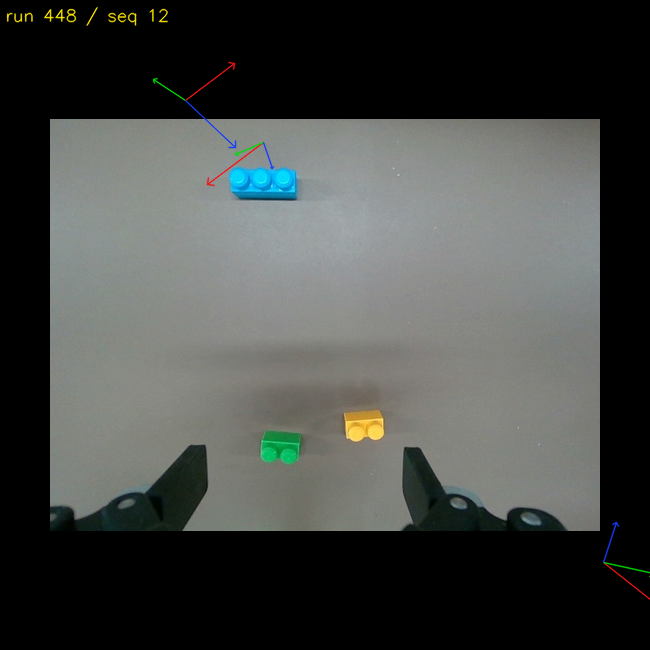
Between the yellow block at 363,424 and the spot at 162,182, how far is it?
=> Around 497 millimeters.
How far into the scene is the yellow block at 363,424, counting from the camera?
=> Around 542 millimeters.
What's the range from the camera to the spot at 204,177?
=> Around 513 millimeters.
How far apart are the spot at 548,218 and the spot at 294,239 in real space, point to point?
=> Around 413 millimeters.
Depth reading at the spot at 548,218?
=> Around 536 millimeters.
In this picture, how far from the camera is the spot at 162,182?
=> Around 512 millimeters.
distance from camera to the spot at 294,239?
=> Around 531 millimeters.
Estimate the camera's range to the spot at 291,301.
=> Around 547 millimeters.
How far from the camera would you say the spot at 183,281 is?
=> Around 537 millimeters.
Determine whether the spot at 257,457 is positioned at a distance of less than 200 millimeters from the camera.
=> No.
